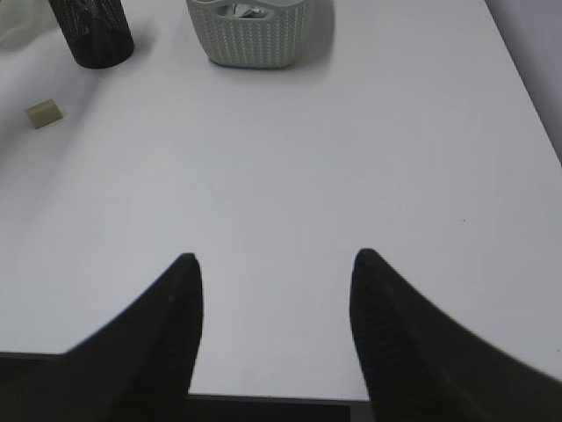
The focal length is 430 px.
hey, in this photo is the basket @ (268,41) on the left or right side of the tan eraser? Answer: right
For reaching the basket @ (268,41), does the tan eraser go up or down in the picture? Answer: up
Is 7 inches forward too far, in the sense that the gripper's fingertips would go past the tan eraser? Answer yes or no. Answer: no
